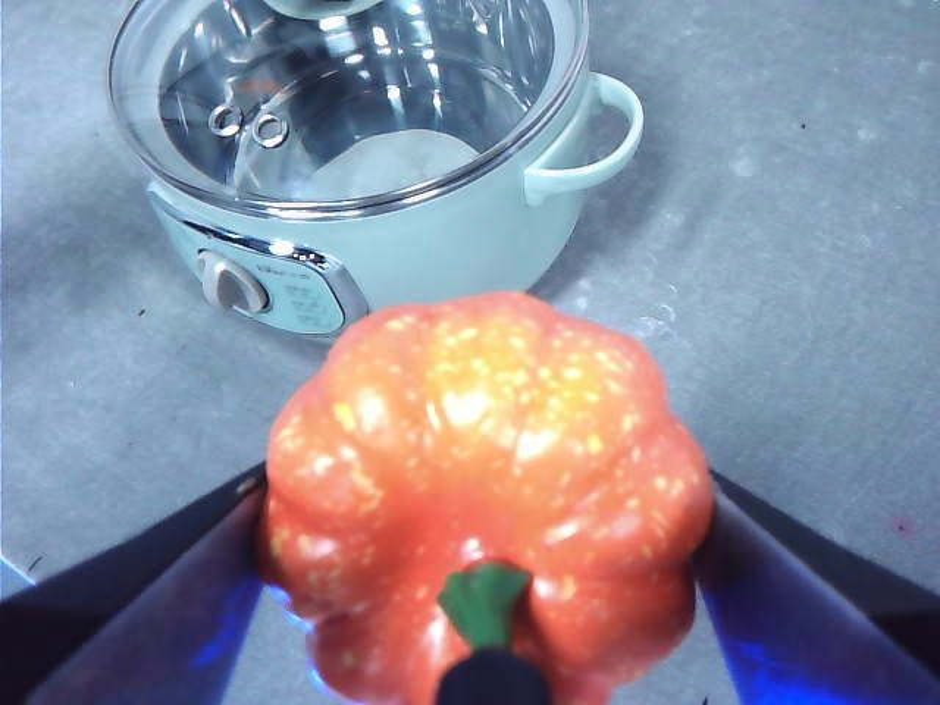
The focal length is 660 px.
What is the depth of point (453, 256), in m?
0.32
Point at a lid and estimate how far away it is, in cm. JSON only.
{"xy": [266, 110], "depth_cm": 44.0}
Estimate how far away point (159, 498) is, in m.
0.37
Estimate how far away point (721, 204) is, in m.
0.44
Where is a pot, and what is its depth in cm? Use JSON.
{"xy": [363, 160], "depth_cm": 46.6}
